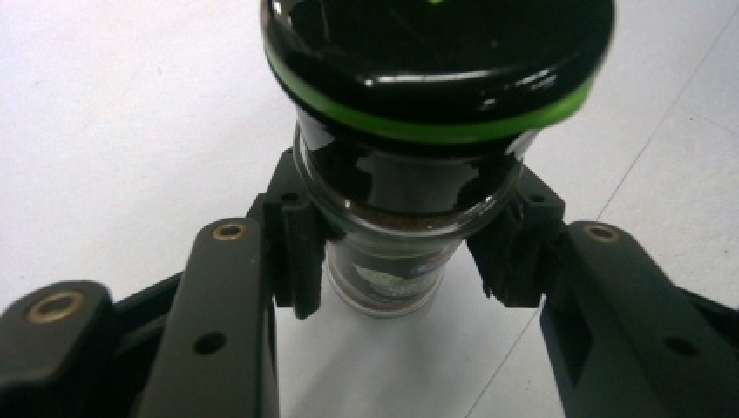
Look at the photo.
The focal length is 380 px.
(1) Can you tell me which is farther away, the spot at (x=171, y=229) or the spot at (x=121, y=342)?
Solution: spot at (x=171, y=229)
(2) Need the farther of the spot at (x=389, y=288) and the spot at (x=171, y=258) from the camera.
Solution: spot at (x=171, y=258)
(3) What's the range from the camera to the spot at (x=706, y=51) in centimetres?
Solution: 19.3
